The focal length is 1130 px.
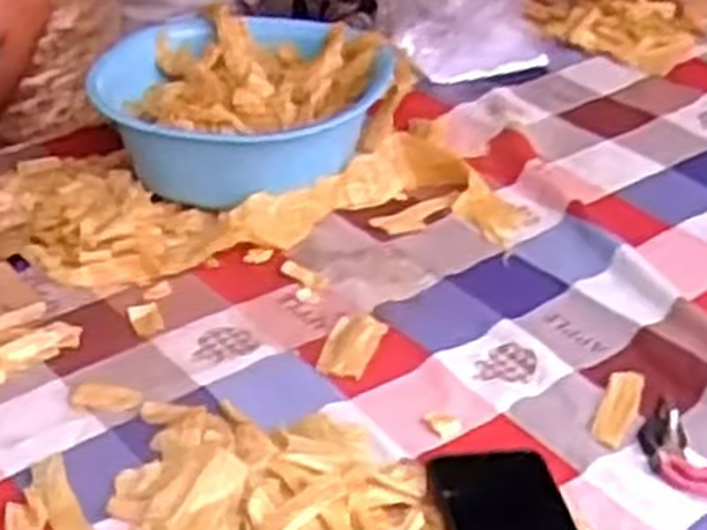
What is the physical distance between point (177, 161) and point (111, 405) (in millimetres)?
263

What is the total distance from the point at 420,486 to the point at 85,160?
51.2 cm

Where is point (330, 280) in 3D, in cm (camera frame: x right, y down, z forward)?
(-1.8, 1.2, 90.9)

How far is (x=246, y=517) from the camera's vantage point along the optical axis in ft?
2.227

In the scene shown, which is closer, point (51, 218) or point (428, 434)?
point (428, 434)

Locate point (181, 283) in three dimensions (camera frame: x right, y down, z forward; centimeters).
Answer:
(-13.9, 1.5, 90.5)

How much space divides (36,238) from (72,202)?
47mm

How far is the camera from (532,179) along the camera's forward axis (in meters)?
1.025

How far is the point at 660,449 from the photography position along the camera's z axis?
74.5cm

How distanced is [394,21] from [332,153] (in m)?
0.320

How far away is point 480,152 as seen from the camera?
3.546 feet

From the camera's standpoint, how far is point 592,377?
0.813m

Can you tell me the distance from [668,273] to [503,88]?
339mm

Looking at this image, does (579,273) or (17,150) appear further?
(17,150)

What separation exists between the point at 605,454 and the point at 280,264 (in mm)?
314

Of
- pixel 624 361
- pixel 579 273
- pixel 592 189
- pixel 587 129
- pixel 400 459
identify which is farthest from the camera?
pixel 587 129

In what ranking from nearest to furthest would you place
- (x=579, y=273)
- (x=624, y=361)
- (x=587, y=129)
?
(x=624, y=361)
(x=579, y=273)
(x=587, y=129)

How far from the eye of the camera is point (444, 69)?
1.202 metres

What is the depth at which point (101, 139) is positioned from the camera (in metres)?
1.104

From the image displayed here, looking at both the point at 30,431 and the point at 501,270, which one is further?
the point at 501,270

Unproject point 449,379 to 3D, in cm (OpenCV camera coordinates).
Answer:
(6.8, 8.1, 81.0)

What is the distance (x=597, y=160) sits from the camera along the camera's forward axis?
3.474 ft

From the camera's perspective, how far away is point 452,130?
3.638 ft
